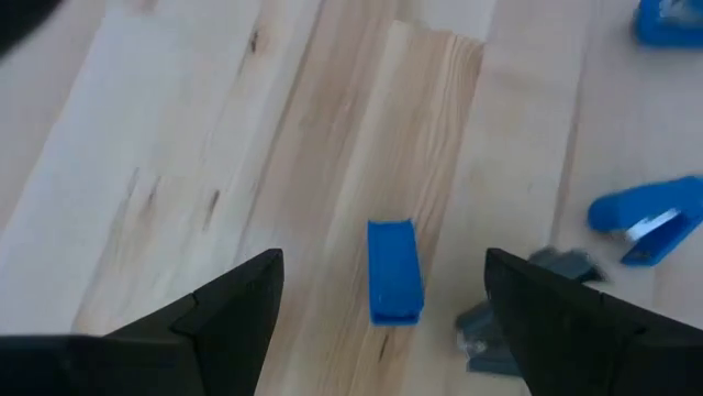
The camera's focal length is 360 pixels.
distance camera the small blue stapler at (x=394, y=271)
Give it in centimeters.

12.1 cm

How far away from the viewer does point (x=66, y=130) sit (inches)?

6.1 in

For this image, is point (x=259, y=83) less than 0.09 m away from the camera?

no

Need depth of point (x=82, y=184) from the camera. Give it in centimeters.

15.0 cm

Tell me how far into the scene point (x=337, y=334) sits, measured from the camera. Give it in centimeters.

13.9 cm

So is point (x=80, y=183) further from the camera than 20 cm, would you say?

no

